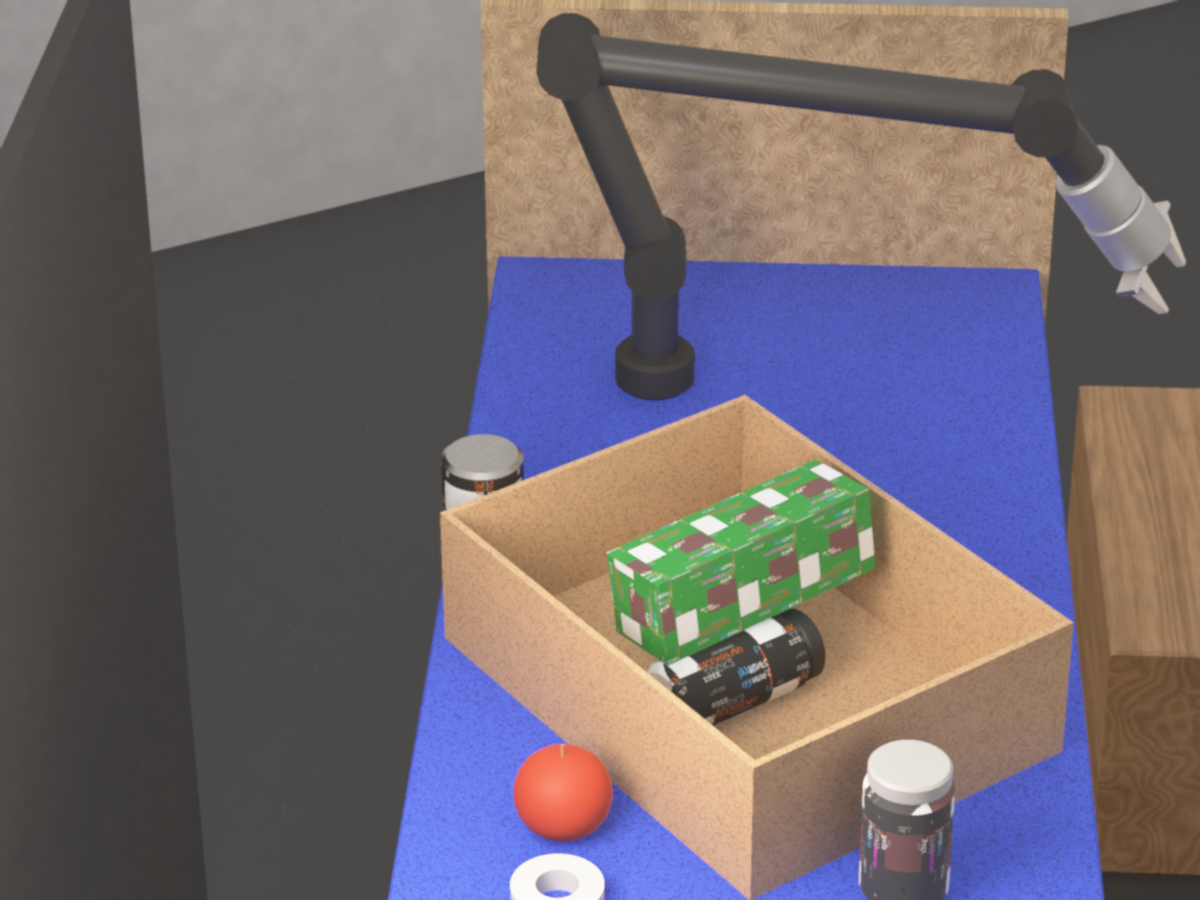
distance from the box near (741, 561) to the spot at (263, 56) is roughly 2.7 meters
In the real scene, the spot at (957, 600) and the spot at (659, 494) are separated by 0.3 meters, point to point.
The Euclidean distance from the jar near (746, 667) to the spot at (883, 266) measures 0.7 meters.
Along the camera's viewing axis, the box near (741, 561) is 2.6 meters out.
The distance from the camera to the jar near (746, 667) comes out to 2.6 meters.
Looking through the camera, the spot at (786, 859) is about 2.4 meters away.
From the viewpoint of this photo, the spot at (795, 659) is 2.6 meters away.
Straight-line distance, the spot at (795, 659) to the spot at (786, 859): 0.2 meters.
